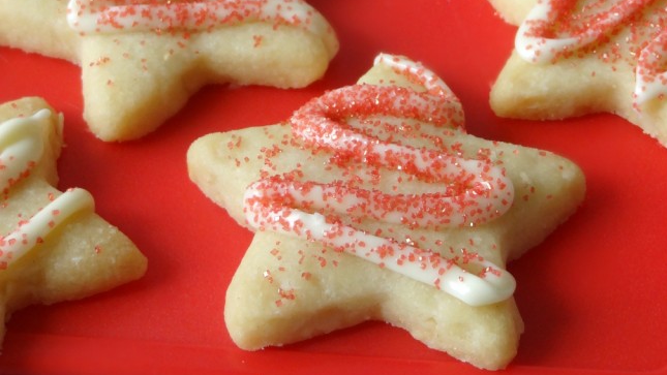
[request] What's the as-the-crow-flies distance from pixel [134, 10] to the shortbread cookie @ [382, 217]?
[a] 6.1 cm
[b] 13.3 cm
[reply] a
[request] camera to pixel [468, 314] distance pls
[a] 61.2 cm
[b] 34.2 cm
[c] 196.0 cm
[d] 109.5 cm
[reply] b
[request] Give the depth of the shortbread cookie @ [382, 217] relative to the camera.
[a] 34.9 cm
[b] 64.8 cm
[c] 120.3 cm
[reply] a
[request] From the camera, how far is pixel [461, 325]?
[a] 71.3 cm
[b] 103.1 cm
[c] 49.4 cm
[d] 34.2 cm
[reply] d
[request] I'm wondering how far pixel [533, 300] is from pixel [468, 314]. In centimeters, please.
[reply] 1.5 cm
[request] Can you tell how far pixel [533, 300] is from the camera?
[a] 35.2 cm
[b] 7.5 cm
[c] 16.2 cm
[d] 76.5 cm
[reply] a
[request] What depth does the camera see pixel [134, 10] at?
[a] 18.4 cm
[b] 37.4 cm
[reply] b
